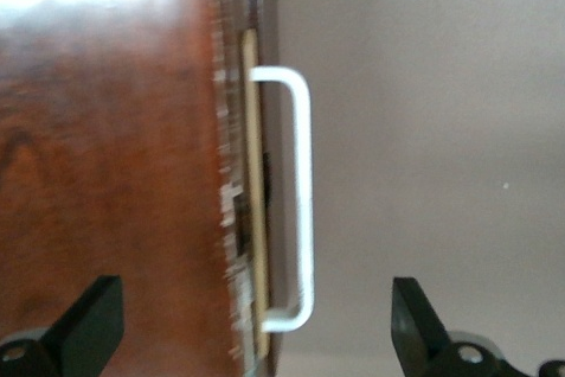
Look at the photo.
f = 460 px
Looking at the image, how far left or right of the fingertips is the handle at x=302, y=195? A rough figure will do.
0.02 meters to the right
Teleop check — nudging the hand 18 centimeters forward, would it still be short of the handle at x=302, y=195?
no
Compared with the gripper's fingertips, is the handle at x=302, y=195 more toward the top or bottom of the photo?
top
